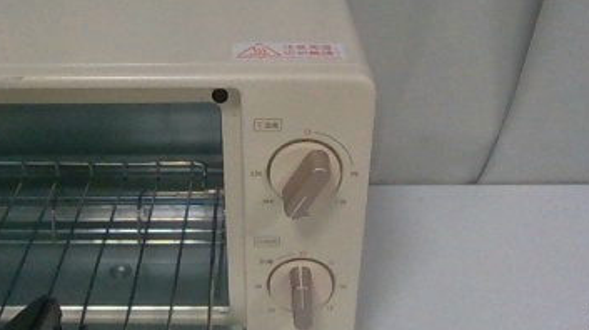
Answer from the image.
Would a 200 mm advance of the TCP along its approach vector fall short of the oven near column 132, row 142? Yes
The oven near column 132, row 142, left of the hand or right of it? left
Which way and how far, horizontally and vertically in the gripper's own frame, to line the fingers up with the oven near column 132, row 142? 97 mm to the left; 176 mm down
